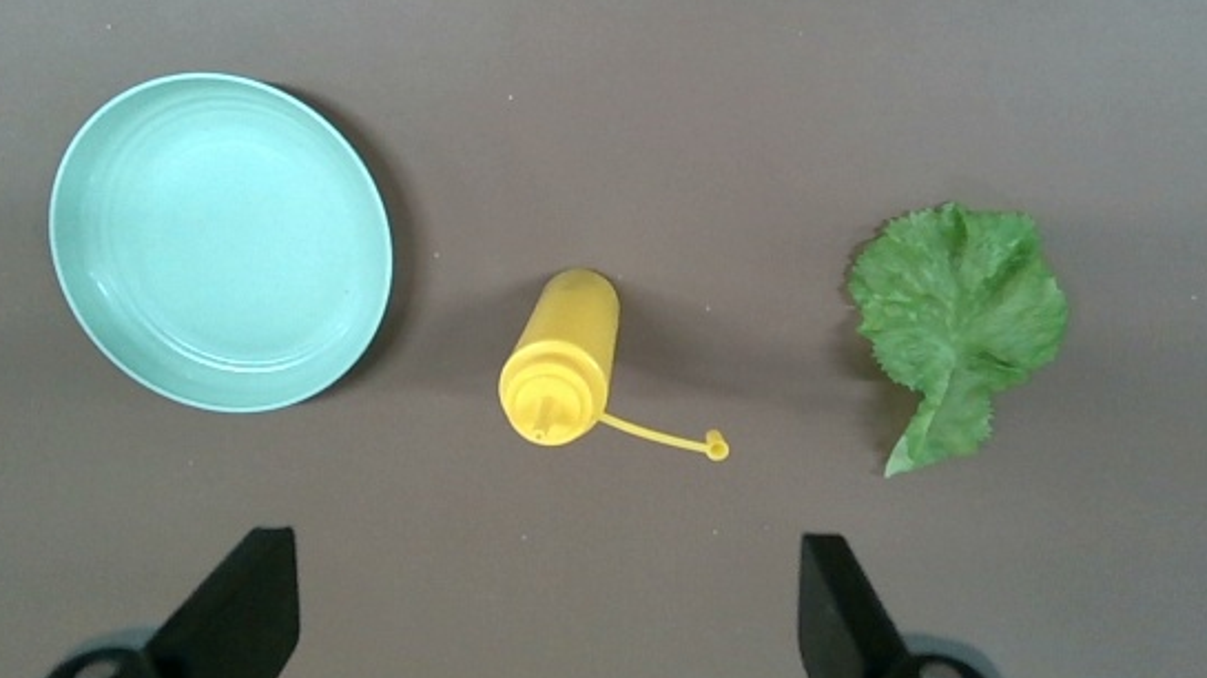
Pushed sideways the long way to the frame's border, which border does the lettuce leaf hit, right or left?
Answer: left
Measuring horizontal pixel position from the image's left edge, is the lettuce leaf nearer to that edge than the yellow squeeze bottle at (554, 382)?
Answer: no
